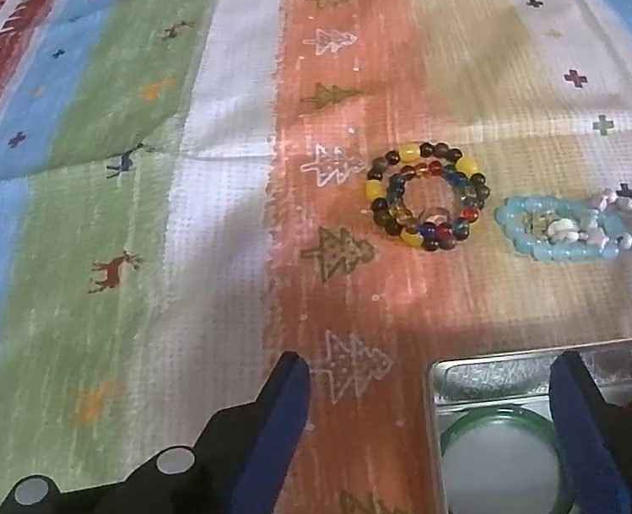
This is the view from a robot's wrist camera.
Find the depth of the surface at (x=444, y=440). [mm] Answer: roughly 227 millimeters
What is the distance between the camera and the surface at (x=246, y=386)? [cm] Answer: roughly 25.2 centimeters
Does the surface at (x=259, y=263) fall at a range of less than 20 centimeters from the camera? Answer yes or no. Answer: no
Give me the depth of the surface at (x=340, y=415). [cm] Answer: roughly 24.3 centimeters
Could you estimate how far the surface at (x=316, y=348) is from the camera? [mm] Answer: roughly 262 millimeters
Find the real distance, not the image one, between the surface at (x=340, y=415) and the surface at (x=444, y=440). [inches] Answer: roughly 2.0 inches
